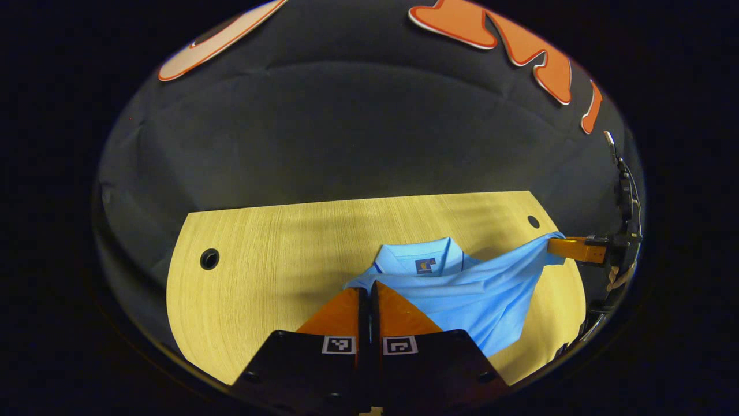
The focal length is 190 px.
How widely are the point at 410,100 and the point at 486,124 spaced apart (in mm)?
166

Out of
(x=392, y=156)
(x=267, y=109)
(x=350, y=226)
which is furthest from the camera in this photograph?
(x=350, y=226)

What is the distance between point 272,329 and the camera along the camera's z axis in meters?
0.219

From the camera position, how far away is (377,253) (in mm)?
350

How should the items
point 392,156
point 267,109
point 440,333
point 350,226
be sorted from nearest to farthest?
point 440,333 → point 267,109 → point 392,156 → point 350,226

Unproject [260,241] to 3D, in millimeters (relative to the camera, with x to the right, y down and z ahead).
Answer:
(-236, 67, 343)

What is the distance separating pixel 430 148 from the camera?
30.7cm

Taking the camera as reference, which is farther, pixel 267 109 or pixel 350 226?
pixel 350 226

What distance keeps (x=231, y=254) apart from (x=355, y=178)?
1.073 feet

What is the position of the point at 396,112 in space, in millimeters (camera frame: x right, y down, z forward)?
(39, -170, 236)

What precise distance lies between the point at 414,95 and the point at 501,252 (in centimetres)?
41.7

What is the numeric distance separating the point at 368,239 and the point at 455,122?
11.91 inches

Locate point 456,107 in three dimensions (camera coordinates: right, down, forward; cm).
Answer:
(14.0, -19.4, 22.7)

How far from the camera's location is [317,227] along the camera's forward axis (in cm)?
38.3

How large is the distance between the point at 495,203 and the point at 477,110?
14.08 inches

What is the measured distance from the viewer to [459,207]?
45.1cm

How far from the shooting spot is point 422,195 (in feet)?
1.546

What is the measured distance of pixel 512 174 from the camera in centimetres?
40.9

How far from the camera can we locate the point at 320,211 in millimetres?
412

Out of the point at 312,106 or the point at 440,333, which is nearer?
the point at 440,333

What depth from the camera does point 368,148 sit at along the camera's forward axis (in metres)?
0.293

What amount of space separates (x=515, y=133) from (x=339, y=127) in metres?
0.366

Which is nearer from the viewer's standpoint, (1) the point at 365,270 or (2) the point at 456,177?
(1) the point at 365,270
